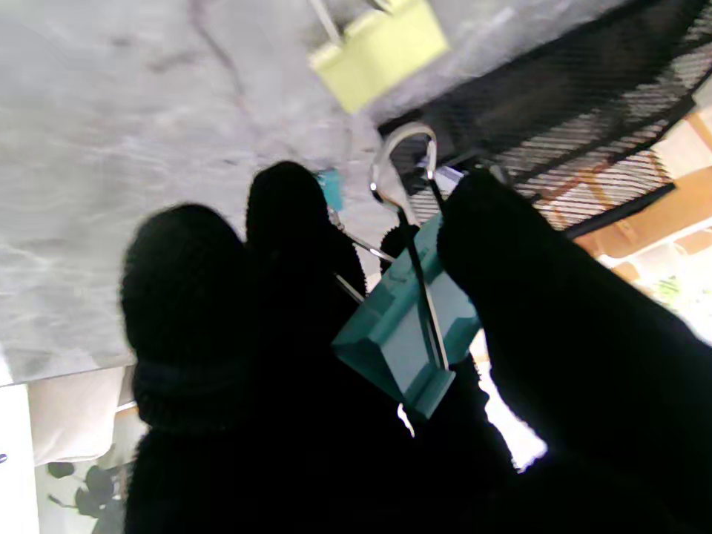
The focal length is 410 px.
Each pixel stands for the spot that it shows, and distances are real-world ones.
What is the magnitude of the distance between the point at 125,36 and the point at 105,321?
31.0 centimetres

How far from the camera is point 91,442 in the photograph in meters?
0.697

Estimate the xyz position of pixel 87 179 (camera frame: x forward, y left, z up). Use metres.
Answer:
(0.195, 0.121, 0.040)

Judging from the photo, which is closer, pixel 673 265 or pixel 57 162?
pixel 57 162

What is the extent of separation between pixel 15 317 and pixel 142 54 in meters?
0.255

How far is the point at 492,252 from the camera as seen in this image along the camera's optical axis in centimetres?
7.4

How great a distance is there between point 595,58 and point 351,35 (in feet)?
0.502

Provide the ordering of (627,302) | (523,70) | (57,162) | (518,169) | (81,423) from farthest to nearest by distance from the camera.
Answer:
1. (81,423)
2. (518,169)
3. (523,70)
4. (57,162)
5. (627,302)

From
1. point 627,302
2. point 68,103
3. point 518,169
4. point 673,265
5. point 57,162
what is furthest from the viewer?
point 673,265

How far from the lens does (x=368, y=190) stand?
0.316 metres

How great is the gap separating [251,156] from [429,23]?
0.111m

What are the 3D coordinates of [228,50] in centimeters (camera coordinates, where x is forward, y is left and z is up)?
(15.5, 4.6, 8.0)

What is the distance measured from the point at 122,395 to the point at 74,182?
64.6cm

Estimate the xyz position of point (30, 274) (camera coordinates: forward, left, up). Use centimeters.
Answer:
(25.7, 19.3, -0.5)

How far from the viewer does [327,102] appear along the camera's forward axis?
20.0 cm

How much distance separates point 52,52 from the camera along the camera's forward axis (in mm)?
134

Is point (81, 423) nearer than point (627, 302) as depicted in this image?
No

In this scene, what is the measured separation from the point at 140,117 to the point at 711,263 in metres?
0.511

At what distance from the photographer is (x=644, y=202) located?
0.237m

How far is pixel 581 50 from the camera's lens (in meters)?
0.215

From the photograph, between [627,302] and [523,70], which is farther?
[523,70]

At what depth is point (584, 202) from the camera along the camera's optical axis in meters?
0.242

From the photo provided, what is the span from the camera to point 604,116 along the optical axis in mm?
236
